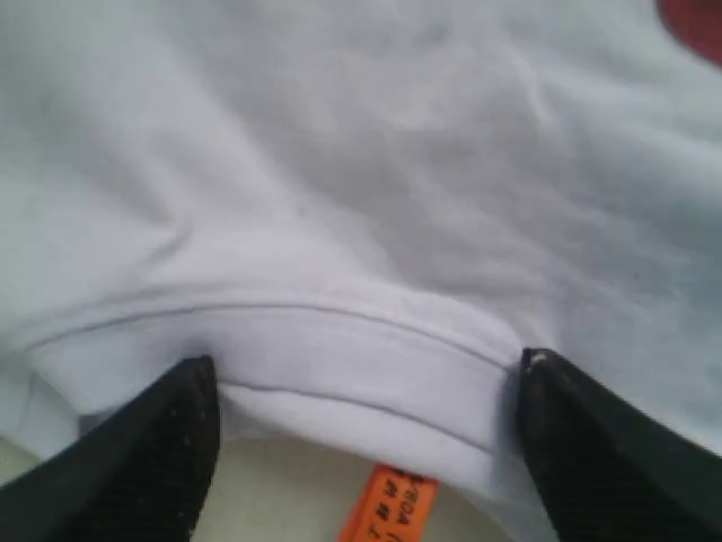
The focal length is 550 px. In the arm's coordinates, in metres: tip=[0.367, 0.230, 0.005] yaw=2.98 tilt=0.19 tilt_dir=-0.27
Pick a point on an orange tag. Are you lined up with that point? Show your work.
Orange tag: at (389, 509)
Spot straight below the gripper: (366, 394)
Error right in the image ~ 0.006 m
Error up in the image ~ -0.026 m
Image right, in the arm's axes = (cos(yaw), sin(yaw)) = (cos(2.98), sin(2.98)) = (-0.987, 0.161)
Image up, in the arm's axes = (-sin(yaw), cos(yaw)) = (-0.161, -0.987)
Move = error right * image right + error up * image up = 0.006 * (-0.987, 0.161) + (-0.026) * (-0.161, -0.987) = (-0.002, 0.027) m
New position = tip + move = (0.367, 0.230) + (-0.002, 0.027) = (0.365, 0.257) m
Distance to move = sqrt((-0.002)**2 + 0.027**2) = 0.027 m
Lined up (within 0.02 m)? 0.027 >= 0.02, so no
